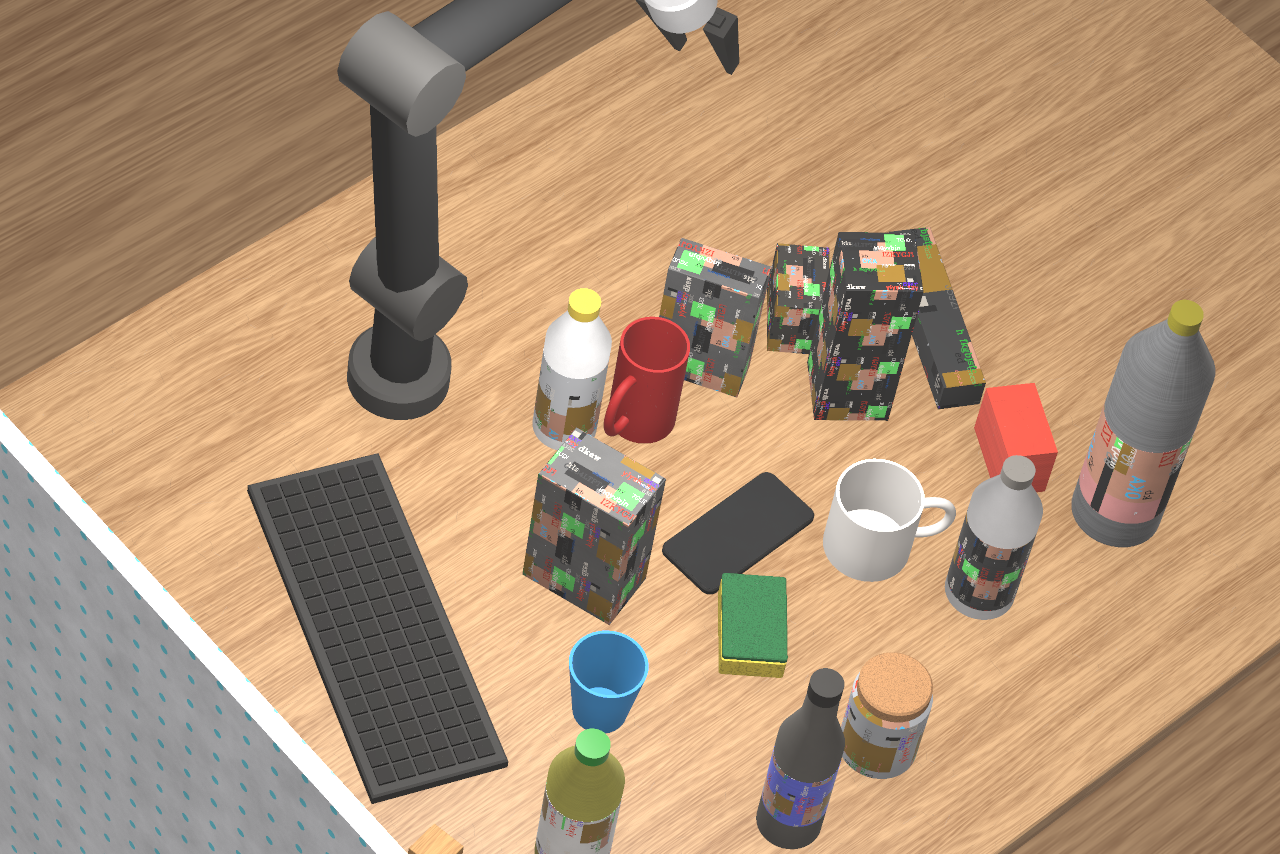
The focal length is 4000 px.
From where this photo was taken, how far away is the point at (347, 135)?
approx. 4.83 m
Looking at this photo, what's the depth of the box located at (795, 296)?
approx. 3.88 m
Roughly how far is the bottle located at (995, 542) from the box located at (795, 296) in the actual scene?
approx. 0.36 m
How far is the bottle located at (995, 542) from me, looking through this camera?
approx. 3.67 m
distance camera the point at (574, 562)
approx. 3.68 m
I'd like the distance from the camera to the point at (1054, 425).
approx. 3.92 m
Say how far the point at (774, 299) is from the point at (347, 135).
approx. 1.08 m
